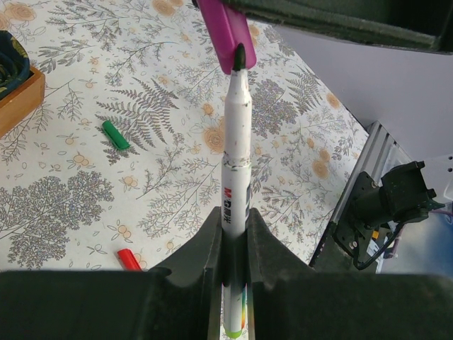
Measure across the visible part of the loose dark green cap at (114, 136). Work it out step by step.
Real size ≈ 4.4 cm
Opposite edges: (102, 122), (126, 149)
Apparent size = √((126 − 102)² + (149 − 122)²) = 36 px
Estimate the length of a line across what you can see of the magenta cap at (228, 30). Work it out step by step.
Real size ≈ 1.1 cm
Opposite edges: (211, 38), (247, 23)
Apparent size = √((247 − 211)² + (38 − 23)²) = 39 px
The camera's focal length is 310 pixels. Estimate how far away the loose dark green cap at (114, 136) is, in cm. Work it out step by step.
Distance from the camera = focal length × real size / apparent size = 310 × 4.4 / 36 = 37.9 cm
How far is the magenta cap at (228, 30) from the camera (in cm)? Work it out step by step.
Distance from the camera = focal length × real size / apparent size = 310 × 1.1 / 39 = 8.7 cm
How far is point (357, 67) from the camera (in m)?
0.732
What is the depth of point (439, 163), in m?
0.445
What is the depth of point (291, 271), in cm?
7.4
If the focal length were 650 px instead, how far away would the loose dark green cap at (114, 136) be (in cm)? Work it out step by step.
Distance from the camera = focal length × real size / apparent size = 650 × 4.4 / 36 = 79.4 cm
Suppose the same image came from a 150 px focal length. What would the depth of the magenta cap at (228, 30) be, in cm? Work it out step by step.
Distance from the camera = focal length × real size / apparent size = 150 × 1.1 / 39 = 4.2 cm
